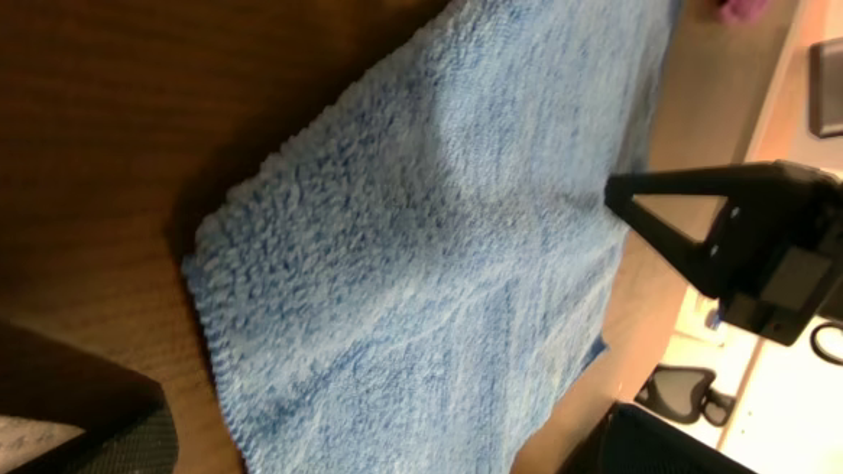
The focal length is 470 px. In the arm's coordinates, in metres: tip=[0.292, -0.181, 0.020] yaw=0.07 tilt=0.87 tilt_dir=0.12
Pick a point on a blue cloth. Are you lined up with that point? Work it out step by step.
Blue cloth: pixel (401, 266)
Going straight down, the gripper lands at: (278, 364)
Error right in the picture ~ 0.042 m
Error up in the picture ~ 0.013 m
Picture right, in the arm's axes = (cos(yaw), sin(yaw)) = (cos(0.07), sin(0.07)) = (0.998, 0.070)
Picture up, in the arm's axes = (-sin(yaw), cos(yaw)) = (-0.070, 0.998)
Move = error right * picture right + error up * picture up = 0.042 * (0.998, 0.070) + 0.013 * (-0.070, 0.998) = (0.041, 0.016) m
Goal = tip + move = (0.292, -0.181) + (0.041, 0.016) = (0.333, -0.165) m
Distance to move = sqrt(0.041**2 + 0.016**2) = 0.044 m
Lined up (within 0.02 m)? 0.044 >= 0.02, so no
